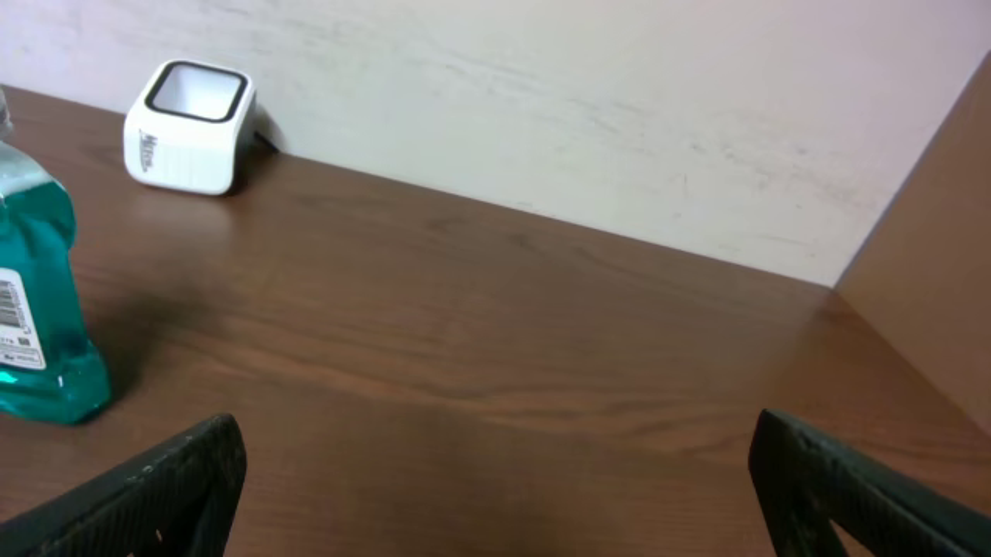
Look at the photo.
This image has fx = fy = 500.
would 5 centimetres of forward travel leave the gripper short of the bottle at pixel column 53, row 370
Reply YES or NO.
YES
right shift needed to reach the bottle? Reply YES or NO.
NO
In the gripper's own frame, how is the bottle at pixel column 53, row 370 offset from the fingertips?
left 19.7 centimetres, down 6.0 centimetres, forward 11.2 centimetres
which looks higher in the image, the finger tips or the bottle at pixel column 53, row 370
the bottle at pixel column 53, row 370
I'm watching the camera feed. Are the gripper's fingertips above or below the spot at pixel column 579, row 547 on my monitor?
above
